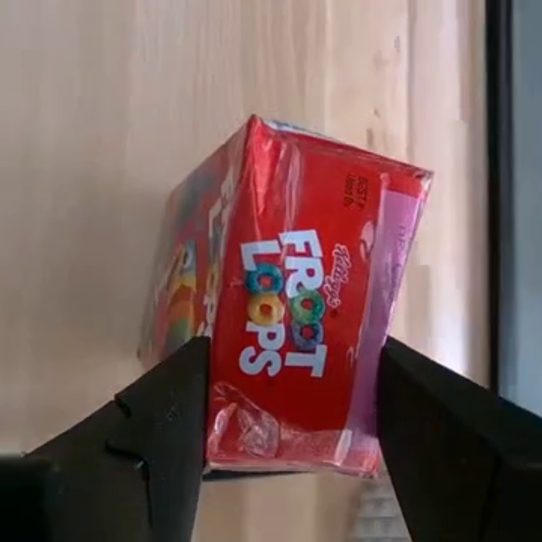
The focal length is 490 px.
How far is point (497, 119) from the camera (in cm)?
47.2
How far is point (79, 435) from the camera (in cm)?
6.3
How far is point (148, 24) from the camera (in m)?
0.357
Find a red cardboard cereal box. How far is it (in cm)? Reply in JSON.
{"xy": [292, 213], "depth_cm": 9.5}
